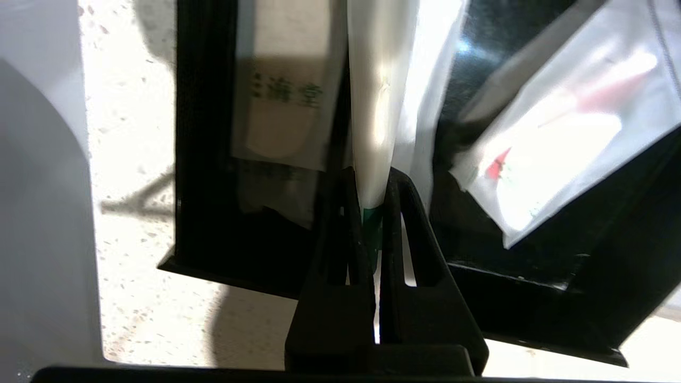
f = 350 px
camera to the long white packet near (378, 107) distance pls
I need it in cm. About 11.4cm.
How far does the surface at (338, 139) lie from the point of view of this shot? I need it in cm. Around 13.7cm.
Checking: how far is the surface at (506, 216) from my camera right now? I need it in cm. It's roughly 14.7cm from the lens.
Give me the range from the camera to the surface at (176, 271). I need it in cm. Somewhere near 14.2cm.
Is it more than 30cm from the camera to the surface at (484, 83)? No.
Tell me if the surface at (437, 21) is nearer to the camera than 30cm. Yes.
